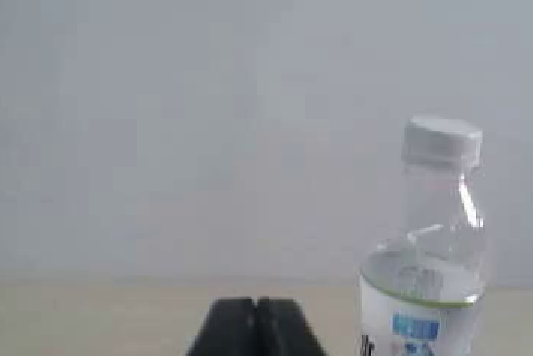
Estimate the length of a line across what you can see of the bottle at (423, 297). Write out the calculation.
Actual size ≈ 6.1 cm
Opposite edges: (360, 288), (479, 306)
Size in pixels = √((479 − 360)² + (306 − 288)²) = 120 px
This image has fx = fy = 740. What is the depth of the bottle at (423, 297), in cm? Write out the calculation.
Distance = focal length × actual size / size in pixels = 740 × 6.1 / 120 = 37.6 cm
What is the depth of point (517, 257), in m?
0.709
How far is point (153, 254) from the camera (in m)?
0.681
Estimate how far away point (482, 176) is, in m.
0.680
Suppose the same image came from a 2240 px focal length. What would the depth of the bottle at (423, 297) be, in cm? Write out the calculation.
Distance = focal length × actual size / size in pixels = 2240 × 6.1 / 120 = 113.9 cm
